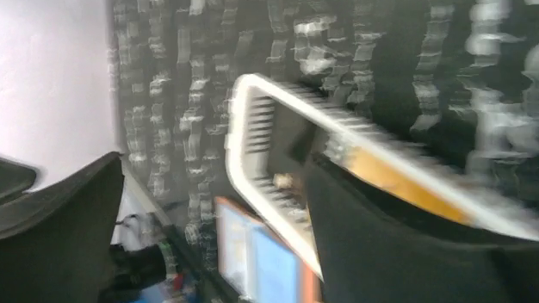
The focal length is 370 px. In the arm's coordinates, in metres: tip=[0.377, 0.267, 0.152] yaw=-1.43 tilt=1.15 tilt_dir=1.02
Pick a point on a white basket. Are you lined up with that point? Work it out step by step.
White basket: at (494, 212)
Going straight down, the gripper lands at: (419, 110)
Error right in the picture ~ 0.059 m
Error up in the picture ~ -0.029 m
Picture right, in the arm's axes = (cos(yaw), sin(yaw)) = (cos(-1.43), sin(-1.43)) = (0.140, -0.990)
Picture up, in the arm's axes = (-sin(yaw), cos(yaw)) = (0.990, 0.140)
Move = error right * picture right + error up * picture up = 0.059 * (0.140, -0.990) + (-0.029) * (0.990, 0.140) = (-0.020, -0.062) m
Goal = tip + move = (0.377, 0.267) + (-0.020, -0.062) = (0.357, 0.205) m
Length of the move = sqrt((-0.020)**2 + (-0.062)**2) = 0.065 m
Lined up (within 0.02 m)? 0.065 >= 0.02, so no
